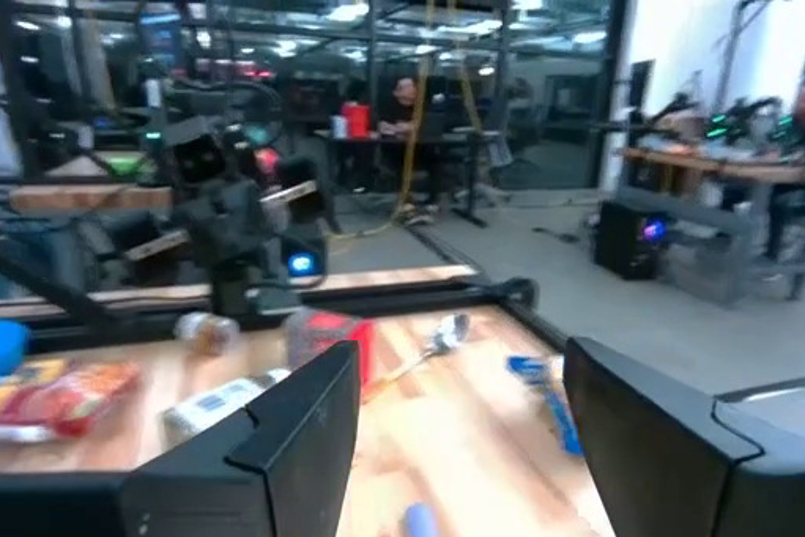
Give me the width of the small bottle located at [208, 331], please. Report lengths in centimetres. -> 6.3
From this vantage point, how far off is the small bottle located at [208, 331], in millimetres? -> 582
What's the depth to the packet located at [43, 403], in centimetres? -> 41.2
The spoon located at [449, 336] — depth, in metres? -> 0.611
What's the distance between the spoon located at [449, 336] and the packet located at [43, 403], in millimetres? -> 395
